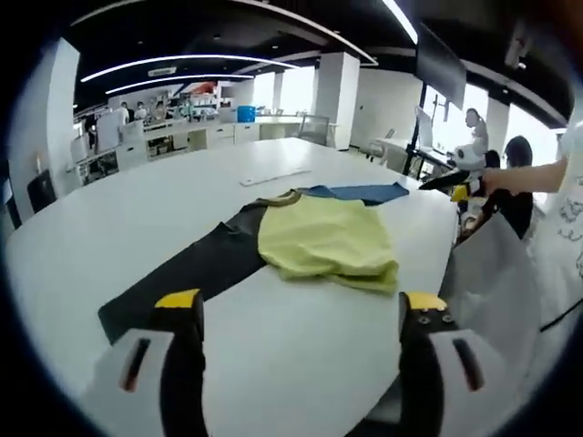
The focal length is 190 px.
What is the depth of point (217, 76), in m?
5.24
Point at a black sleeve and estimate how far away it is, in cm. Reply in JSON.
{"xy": [187, 273], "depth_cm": 26.8}
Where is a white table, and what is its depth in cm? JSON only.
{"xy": [137, 206], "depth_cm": 41.7}
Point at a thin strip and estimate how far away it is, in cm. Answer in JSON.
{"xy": [274, 176], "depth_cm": 66.0}
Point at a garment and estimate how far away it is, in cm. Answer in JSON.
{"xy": [322, 238], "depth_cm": 37.7}
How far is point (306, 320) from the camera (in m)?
0.23
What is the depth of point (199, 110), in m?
4.80
